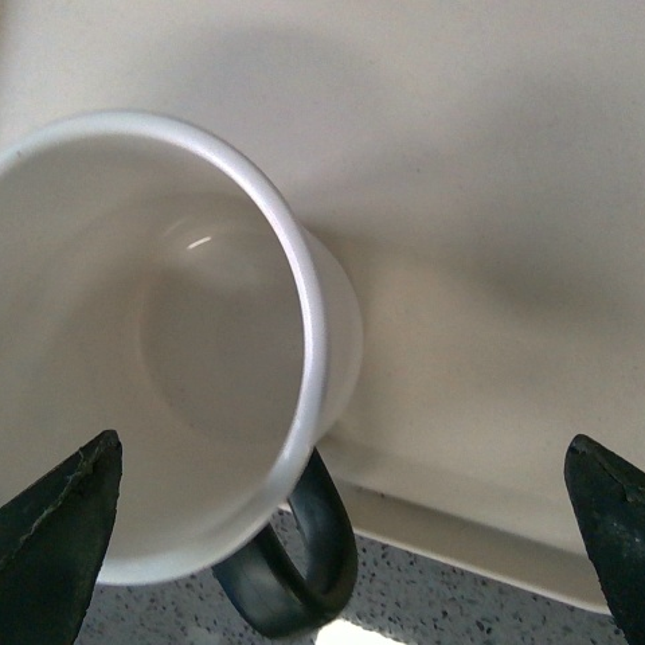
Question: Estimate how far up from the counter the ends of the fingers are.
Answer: Approx. 8.2 cm

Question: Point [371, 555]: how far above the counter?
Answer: Approx. 0.0 cm

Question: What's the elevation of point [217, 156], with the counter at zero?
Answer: Approx. 9.0 cm

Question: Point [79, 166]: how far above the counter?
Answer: Approx. 8.1 cm

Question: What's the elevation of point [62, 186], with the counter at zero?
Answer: Approx. 7.8 cm

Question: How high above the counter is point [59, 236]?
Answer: Approx. 6.6 cm

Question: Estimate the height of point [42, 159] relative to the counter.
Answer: Approx. 8.9 cm

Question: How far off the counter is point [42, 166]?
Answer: Approx. 8.7 cm

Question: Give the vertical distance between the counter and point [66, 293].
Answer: Approx. 5.4 cm

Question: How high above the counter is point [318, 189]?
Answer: Approx. 0.0 cm

